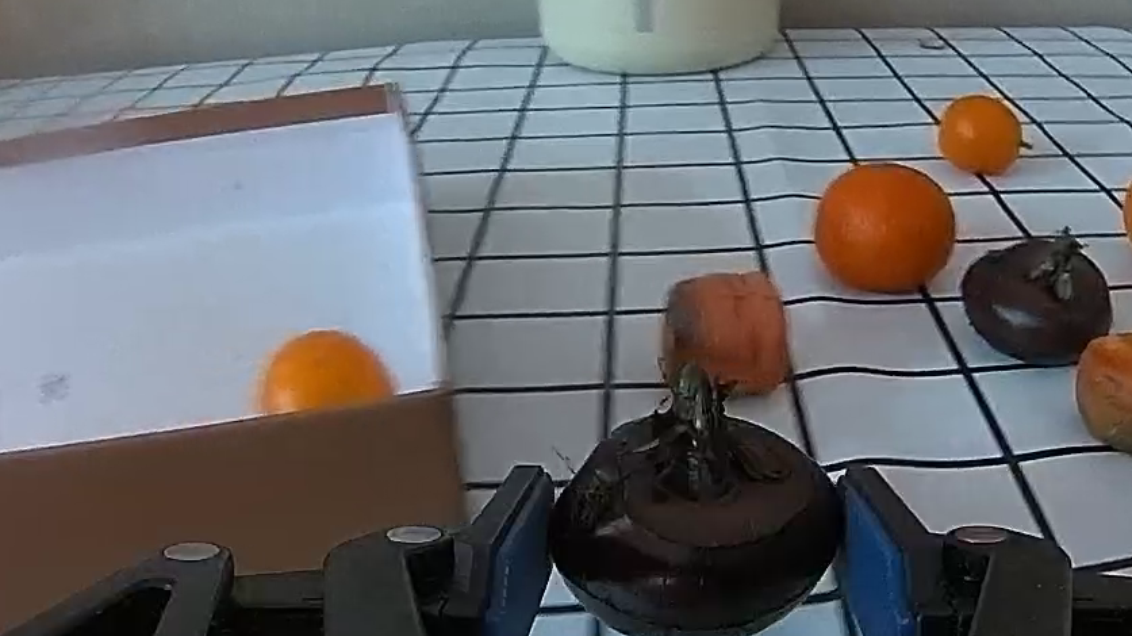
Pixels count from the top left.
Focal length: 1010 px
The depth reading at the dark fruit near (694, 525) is 13.3 centimeters.
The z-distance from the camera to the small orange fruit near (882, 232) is 28.5 centimeters.
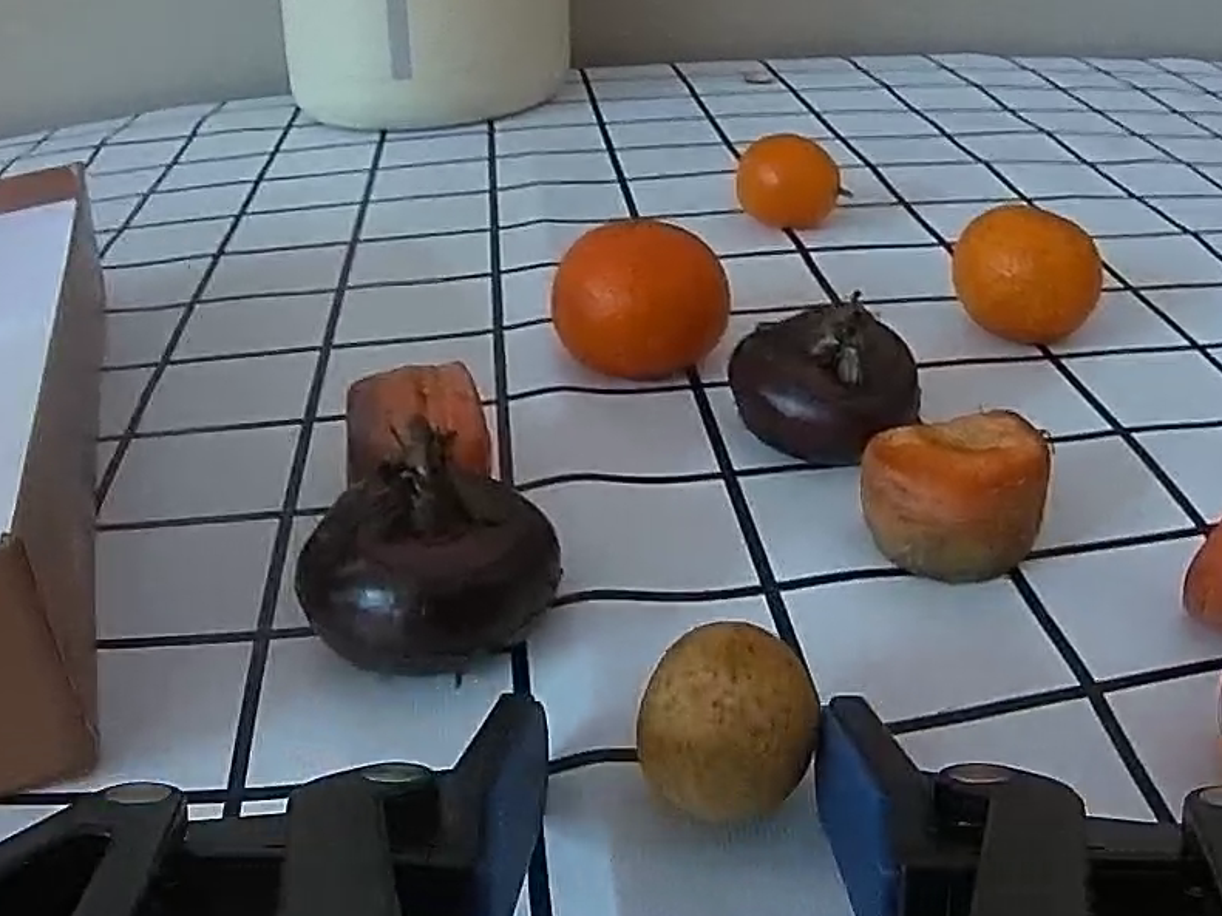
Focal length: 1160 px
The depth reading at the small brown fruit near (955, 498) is 20.3 centimeters.
